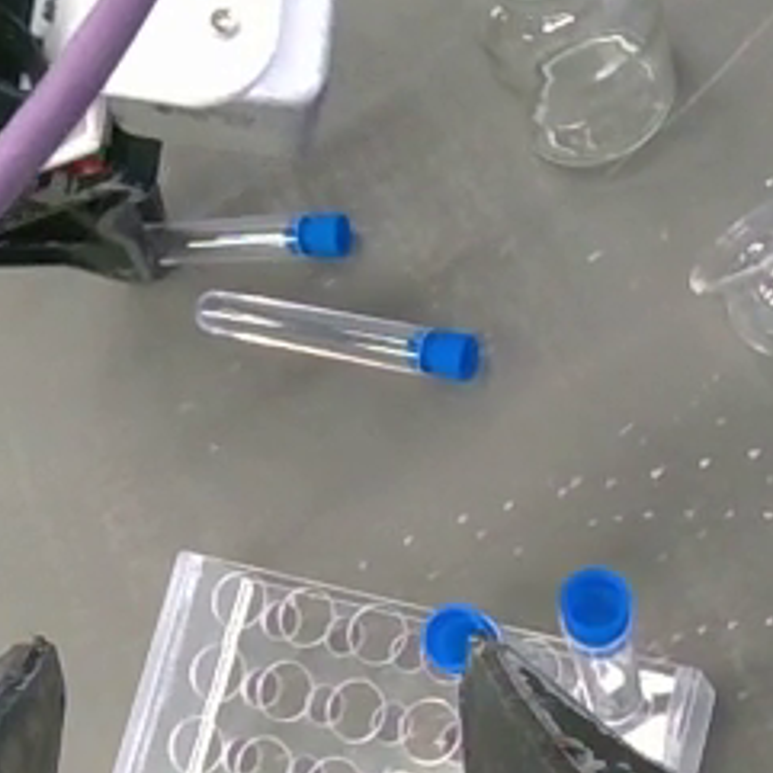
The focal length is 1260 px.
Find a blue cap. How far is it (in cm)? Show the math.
Location: (594, 604)
Endpoints: (596, 569), (596, 652)
Size in pixels = 652 - 569 = 83 px
Actual size ≈ 1.5 cm
Depth = focal length * actual size / size in pixels = 1260 * 1.5 / 83 = 22.8 cm
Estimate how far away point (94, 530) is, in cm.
37.9
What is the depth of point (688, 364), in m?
0.322
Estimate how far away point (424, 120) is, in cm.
37.3
